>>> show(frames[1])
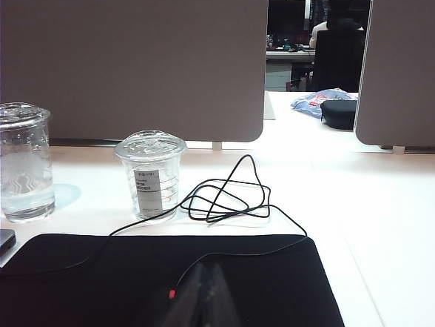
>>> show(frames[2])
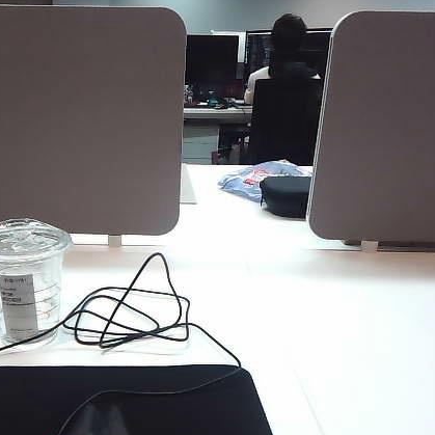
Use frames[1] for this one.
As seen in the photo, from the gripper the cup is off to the left.
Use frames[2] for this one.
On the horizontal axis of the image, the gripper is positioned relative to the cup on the right.
